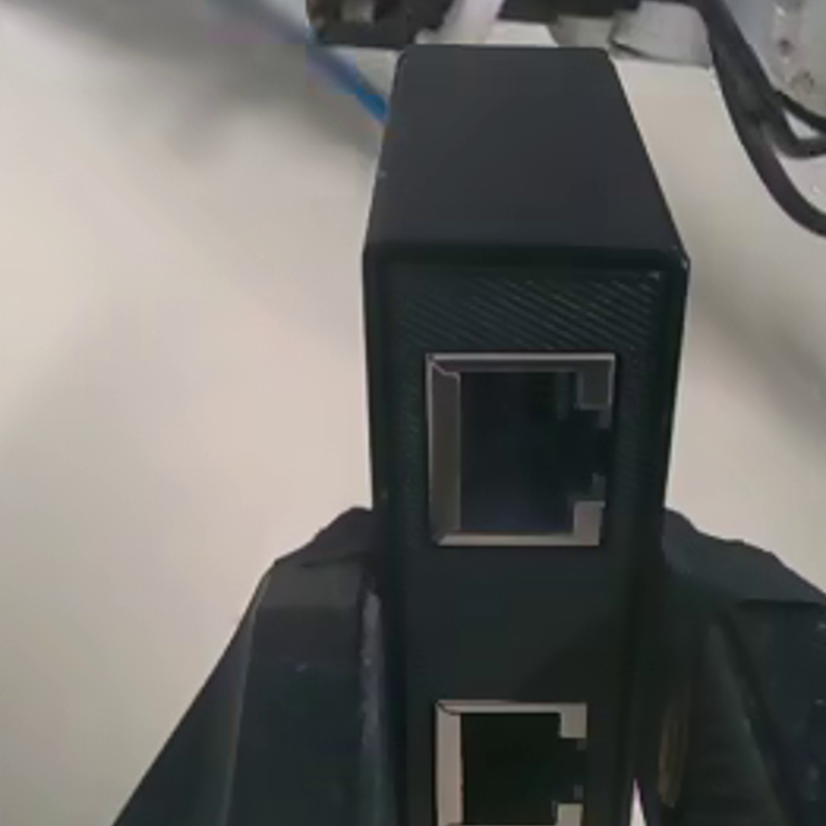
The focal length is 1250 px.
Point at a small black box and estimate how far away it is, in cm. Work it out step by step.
Position in the image: (521, 244)
Endpoints: (373, 468), (666, 468)
Span in pixels = 666 - 373 = 293 px
True span ≈ 1.9 cm
Distance = focal length * true span / span in pixels = 1250 * 1.9 / 293 = 8.1 cm
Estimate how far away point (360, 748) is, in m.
0.067
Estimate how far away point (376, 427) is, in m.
0.081
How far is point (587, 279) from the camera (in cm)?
7.7
